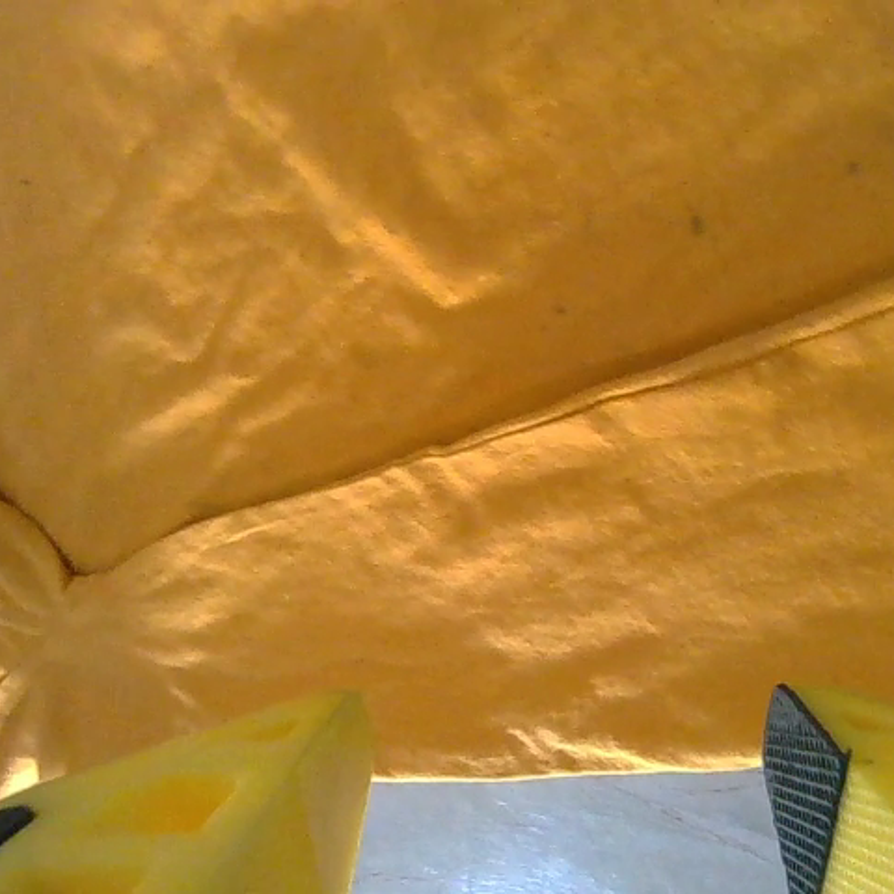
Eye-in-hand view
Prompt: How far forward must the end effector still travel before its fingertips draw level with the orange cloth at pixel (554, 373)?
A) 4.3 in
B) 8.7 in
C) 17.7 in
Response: A

